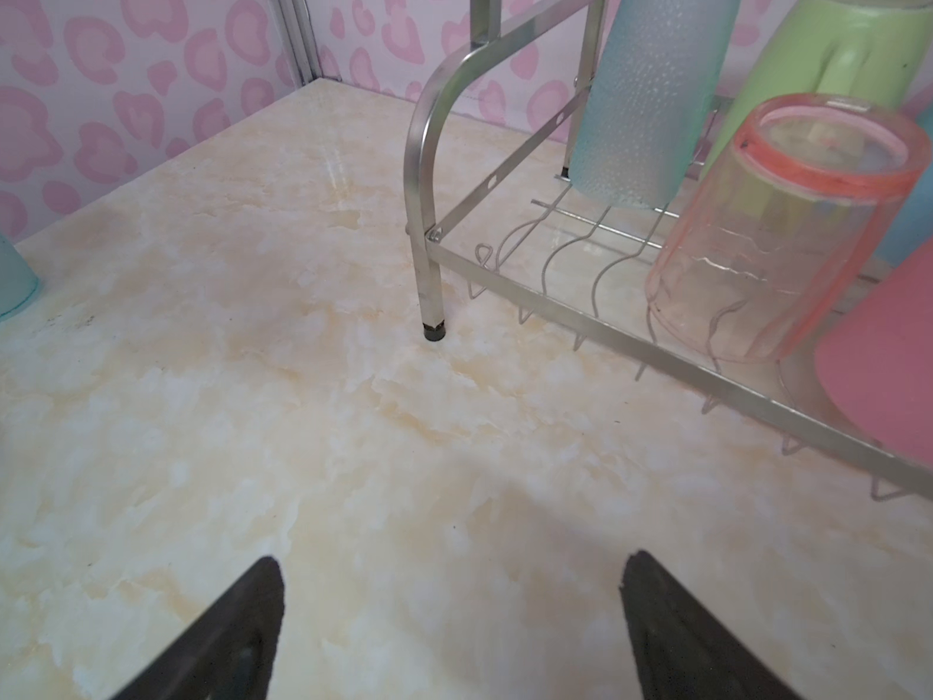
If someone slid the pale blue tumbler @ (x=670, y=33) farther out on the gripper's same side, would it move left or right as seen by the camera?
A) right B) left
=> A) right
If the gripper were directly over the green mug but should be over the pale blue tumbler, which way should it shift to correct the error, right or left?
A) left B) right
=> A) left
